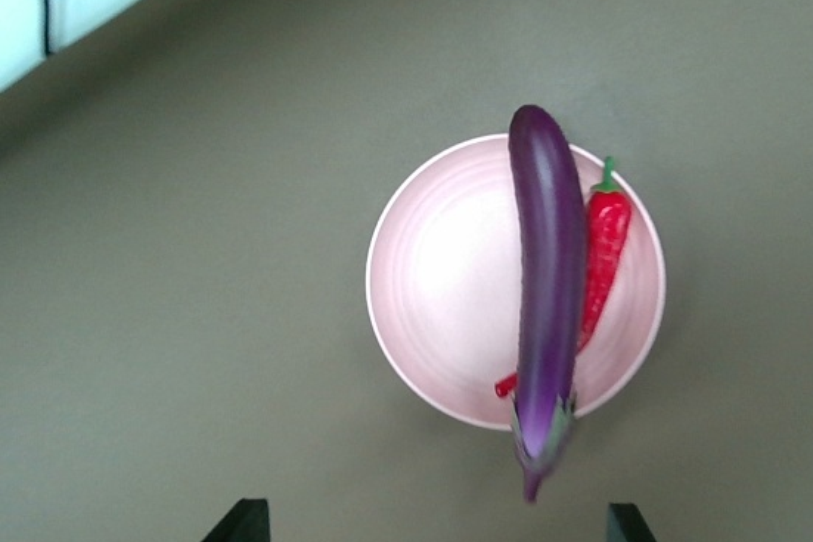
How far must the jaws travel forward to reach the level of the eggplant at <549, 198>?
6.8 in more.
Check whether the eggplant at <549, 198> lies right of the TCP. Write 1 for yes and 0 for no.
1
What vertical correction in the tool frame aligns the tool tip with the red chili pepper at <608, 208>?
The red chili pepper at <608, 208> is 3.9 in up.
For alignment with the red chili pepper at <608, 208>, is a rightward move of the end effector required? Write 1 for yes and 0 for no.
1
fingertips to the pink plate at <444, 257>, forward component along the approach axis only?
About 9.2 in, forward only.
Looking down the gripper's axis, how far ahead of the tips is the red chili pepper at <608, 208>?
The red chili pepper at <608, 208> is 8.1 in ahead.
